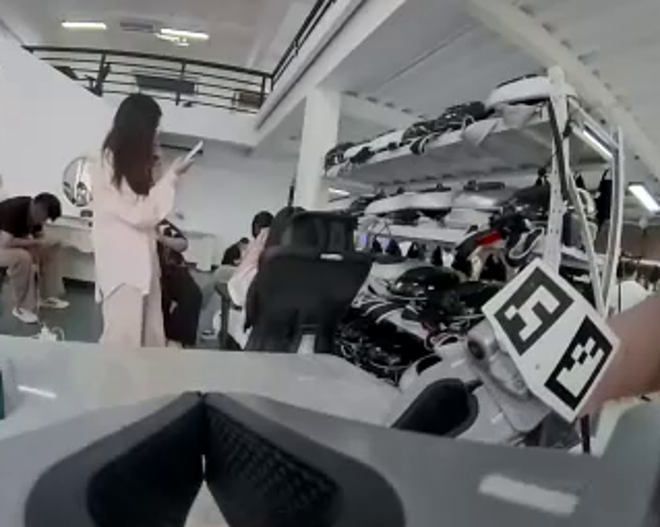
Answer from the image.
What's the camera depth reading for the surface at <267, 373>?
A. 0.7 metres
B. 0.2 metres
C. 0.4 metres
A
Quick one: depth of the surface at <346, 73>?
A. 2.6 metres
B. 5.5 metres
A
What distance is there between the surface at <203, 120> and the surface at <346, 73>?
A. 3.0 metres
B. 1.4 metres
A
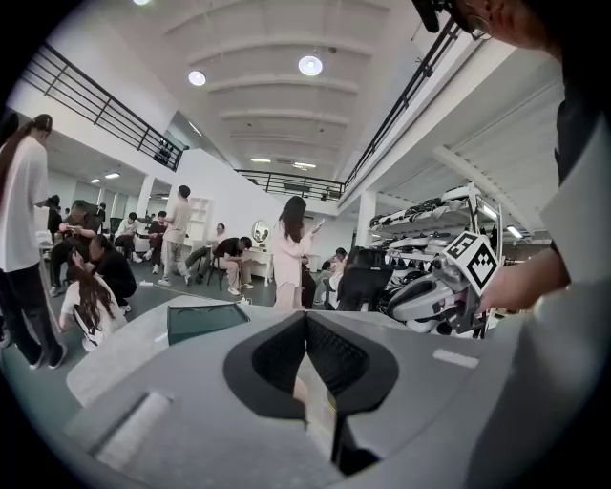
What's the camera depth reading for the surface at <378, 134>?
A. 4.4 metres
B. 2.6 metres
B
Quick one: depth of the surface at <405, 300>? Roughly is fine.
0.2 metres
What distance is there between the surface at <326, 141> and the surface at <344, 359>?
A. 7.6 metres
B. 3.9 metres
A
